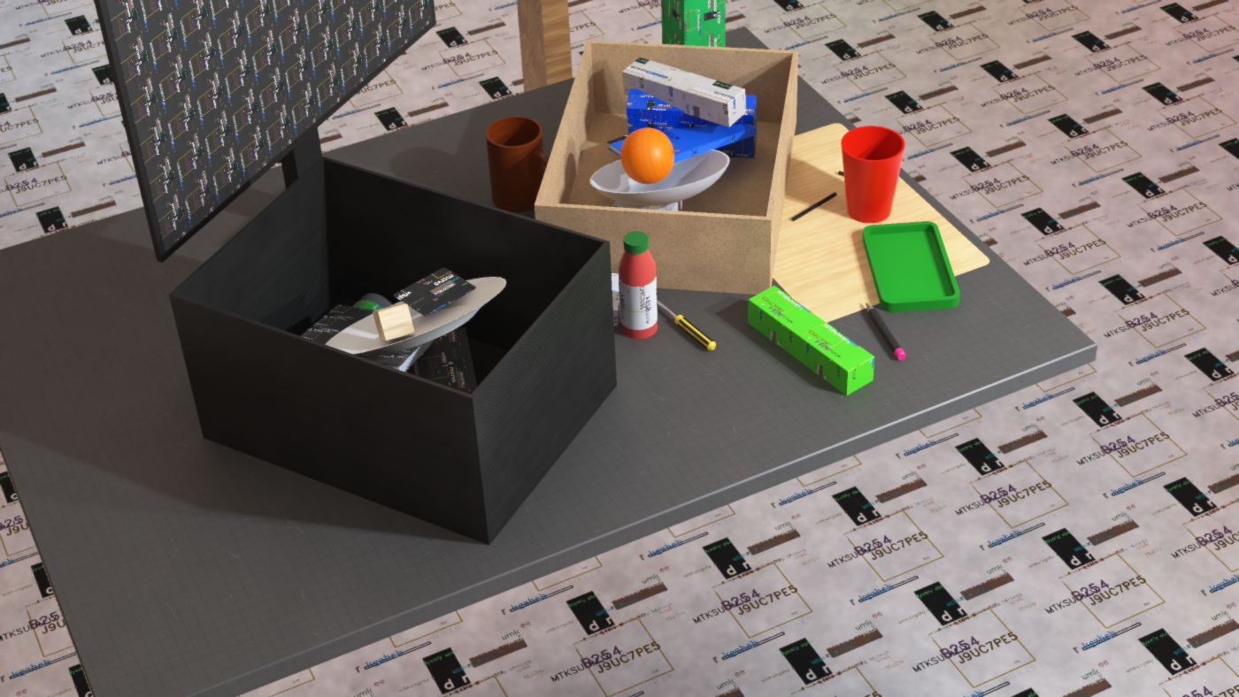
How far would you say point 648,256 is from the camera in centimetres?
233.6

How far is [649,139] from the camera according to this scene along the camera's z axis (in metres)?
2.491

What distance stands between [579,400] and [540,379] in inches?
4.85

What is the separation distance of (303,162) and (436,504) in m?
0.618

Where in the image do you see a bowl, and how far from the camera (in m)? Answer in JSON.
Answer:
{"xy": [666, 189], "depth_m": 2.457}

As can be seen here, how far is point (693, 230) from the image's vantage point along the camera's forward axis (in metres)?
2.408

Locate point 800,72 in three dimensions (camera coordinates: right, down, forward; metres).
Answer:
(0.406, -0.620, 4.292)

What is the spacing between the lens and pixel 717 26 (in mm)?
2730

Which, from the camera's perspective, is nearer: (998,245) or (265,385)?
(265,385)

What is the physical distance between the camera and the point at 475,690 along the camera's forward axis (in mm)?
2968

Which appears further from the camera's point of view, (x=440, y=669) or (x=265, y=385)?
(x=440, y=669)

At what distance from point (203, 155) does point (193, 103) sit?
0.072 meters

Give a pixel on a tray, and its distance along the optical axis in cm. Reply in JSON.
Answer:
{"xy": [910, 266], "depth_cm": 248.6}

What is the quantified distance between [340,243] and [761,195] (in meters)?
0.587

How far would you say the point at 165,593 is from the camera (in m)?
2.097

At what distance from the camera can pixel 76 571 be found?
2127 millimetres

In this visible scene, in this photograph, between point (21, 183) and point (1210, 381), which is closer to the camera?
point (1210, 381)

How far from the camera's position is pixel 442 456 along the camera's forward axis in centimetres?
207.9

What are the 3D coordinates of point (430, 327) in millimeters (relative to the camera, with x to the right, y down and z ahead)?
(-216, -24, 2184)
